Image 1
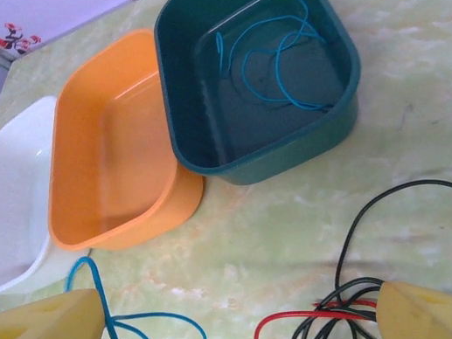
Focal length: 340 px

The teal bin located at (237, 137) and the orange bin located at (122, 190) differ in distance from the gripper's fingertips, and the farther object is the orange bin.
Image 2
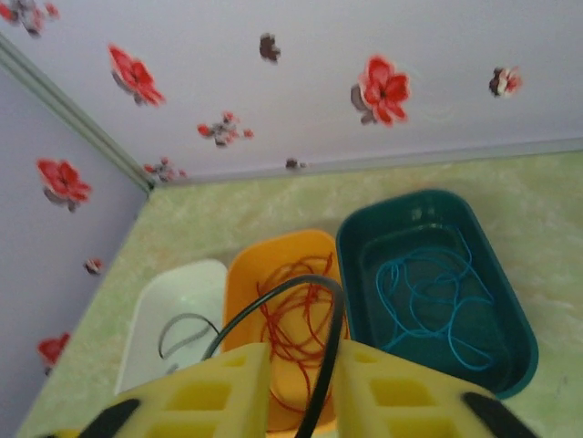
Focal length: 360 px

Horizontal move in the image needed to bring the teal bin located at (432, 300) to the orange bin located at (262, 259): left.
